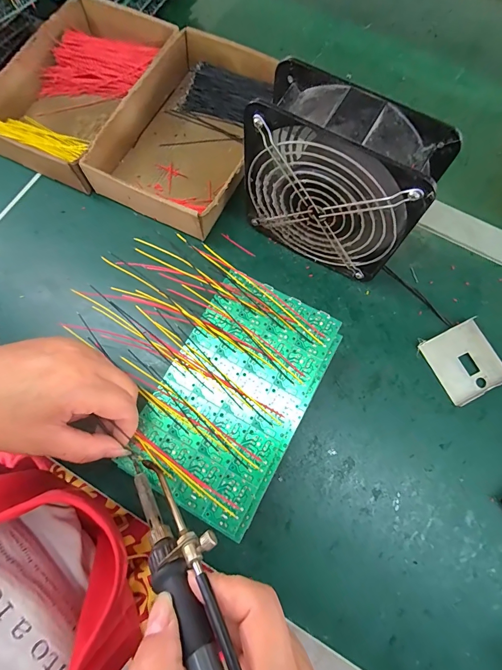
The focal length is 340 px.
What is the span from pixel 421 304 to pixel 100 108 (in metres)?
0.451

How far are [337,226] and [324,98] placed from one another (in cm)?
9.6

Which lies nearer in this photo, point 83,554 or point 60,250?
point 83,554

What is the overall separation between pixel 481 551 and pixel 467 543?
12 mm

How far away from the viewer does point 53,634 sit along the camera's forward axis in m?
0.192

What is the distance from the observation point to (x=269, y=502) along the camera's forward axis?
306mm

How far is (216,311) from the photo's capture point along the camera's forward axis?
0.928ft

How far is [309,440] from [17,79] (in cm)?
52.7

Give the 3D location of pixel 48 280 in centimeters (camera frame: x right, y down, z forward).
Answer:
(-21.5, -5.8, 36.3)

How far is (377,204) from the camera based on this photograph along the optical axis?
0.840 ft

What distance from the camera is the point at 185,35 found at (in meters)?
0.414

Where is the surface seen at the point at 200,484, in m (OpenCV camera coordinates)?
(-0.036, 0.107, 0.245)

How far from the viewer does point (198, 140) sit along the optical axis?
16.39 inches

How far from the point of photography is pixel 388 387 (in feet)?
1.104

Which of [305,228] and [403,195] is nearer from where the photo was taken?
[403,195]

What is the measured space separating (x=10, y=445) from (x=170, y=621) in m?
0.128

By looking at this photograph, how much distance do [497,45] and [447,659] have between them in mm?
748

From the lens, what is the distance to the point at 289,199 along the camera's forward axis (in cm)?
30.5

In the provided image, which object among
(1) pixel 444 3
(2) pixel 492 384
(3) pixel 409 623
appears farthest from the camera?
(1) pixel 444 3

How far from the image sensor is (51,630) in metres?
0.193

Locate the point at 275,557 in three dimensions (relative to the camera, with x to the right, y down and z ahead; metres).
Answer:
(0.021, 0.191, 0.294)

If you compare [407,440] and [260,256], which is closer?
[407,440]

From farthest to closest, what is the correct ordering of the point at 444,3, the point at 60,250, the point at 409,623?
the point at 444,3 → the point at 60,250 → the point at 409,623
